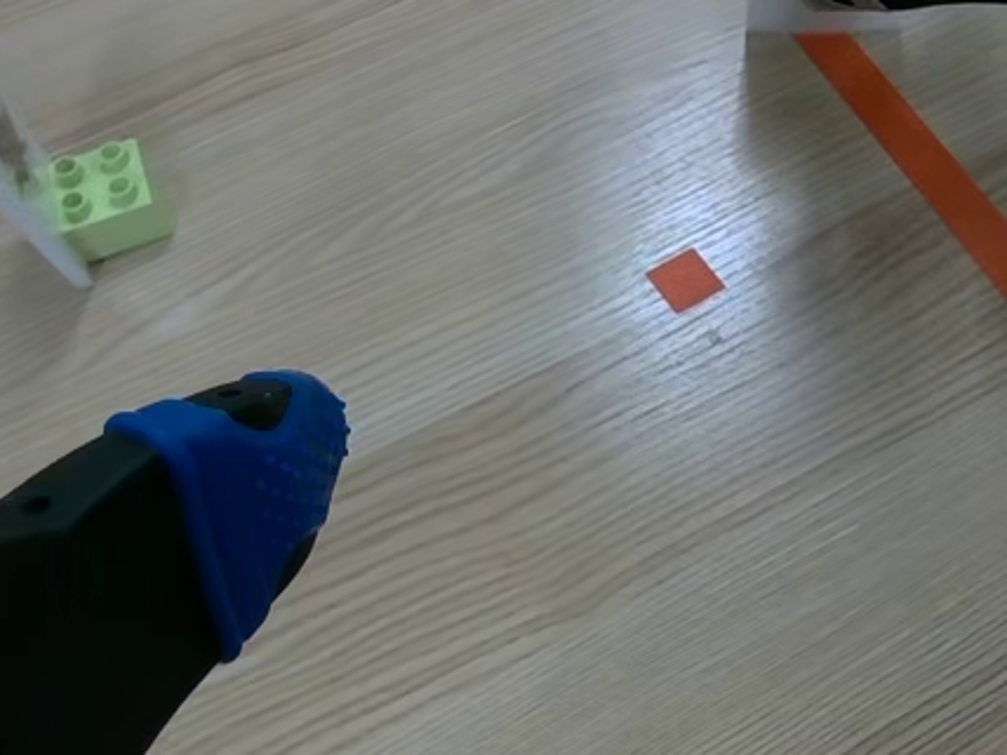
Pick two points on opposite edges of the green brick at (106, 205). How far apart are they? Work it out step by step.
Real span ≈ 3.7 cm
Opposite edges: (88, 152), (122, 250)
Span in pixels = √((122 − 88)² + (250 − 152)²) = 104 px
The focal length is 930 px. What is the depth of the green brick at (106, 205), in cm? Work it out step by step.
Distance from the camera = focal length × real span ÷ span in pixels = 930 × 3.7 ÷ 104 = 33.1 cm
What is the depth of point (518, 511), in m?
0.295
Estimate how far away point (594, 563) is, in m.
0.288
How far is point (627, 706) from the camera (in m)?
0.272
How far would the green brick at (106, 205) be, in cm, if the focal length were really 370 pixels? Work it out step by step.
Distance from the camera = focal length × real span ÷ span in pixels = 370 × 3.7 ÷ 104 = 13.2 cm
